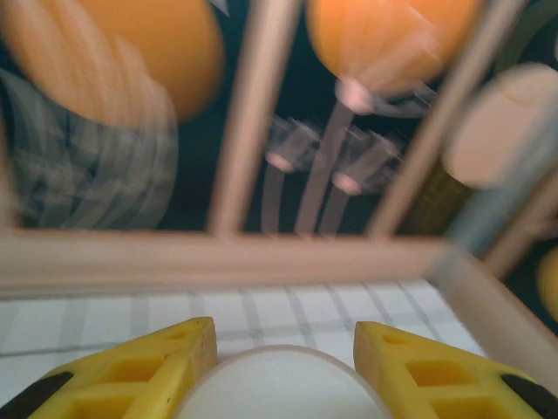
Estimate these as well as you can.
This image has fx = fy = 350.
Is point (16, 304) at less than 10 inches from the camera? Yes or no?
no
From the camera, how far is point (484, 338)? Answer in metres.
Seen from the camera, point (484, 338) lies at a depth of 0.807 metres.
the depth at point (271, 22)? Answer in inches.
The z-distance from the camera to point (271, 22) is 17.6 inches.
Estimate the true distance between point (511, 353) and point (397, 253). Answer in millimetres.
Point (511, 353) and point (397, 253) sit about 317 millimetres from each other.
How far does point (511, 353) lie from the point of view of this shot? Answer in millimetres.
Looking through the camera, point (511, 353) is about 749 millimetres away.
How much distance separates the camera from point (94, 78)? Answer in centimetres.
From where the picture was taken, point (94, 78) is about 43.5 centimetres away.
